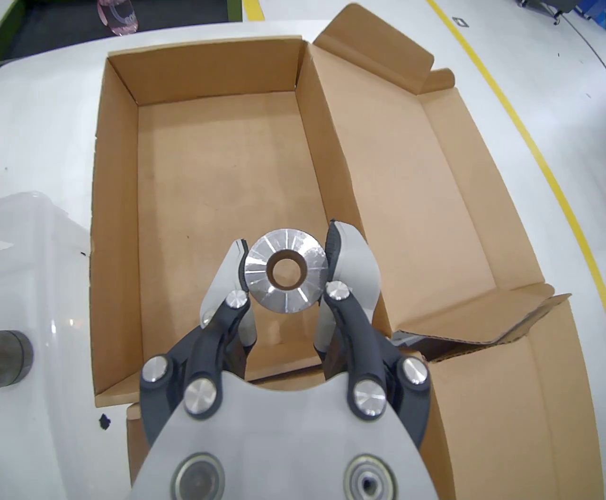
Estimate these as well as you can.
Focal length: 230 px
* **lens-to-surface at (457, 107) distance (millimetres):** 326
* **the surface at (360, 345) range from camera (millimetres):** 70
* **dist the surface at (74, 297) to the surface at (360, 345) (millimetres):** 193
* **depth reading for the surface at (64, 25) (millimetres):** 541
